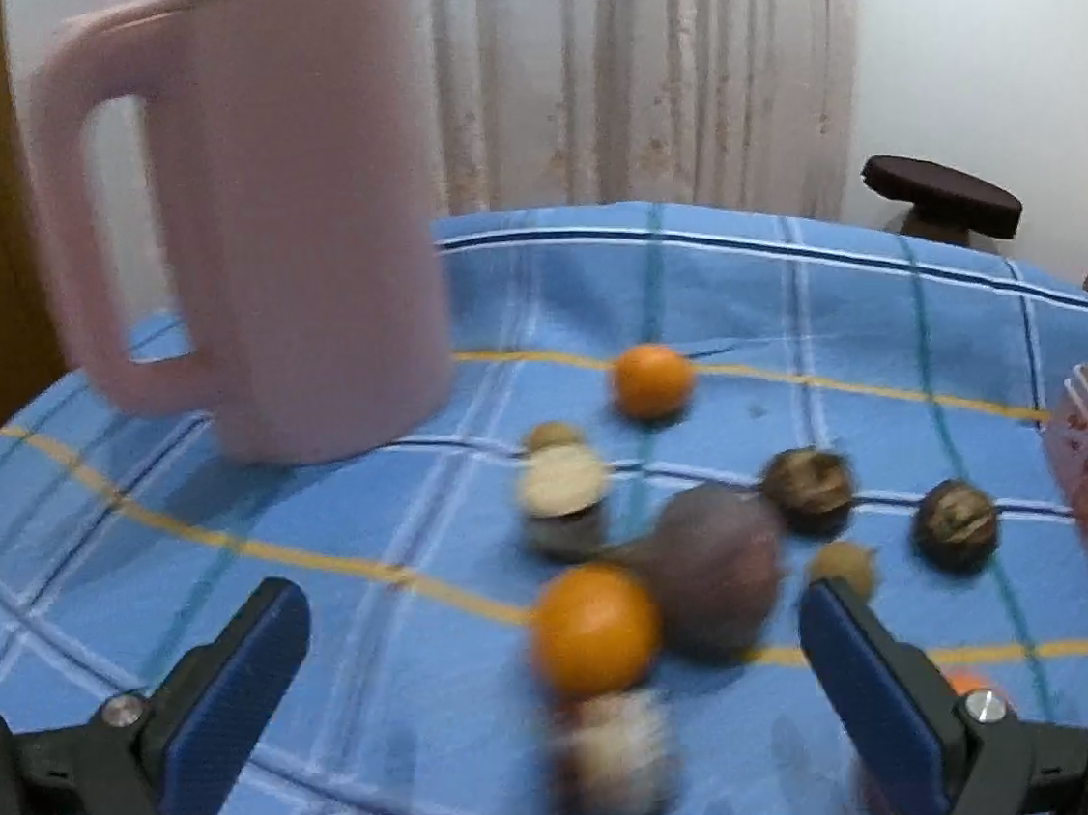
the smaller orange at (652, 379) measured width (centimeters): 4.0
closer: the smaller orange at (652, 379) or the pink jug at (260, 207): pink jug
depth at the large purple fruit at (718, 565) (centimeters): 15.2
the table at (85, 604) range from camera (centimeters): 17.4
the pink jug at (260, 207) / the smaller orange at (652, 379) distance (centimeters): 17.9
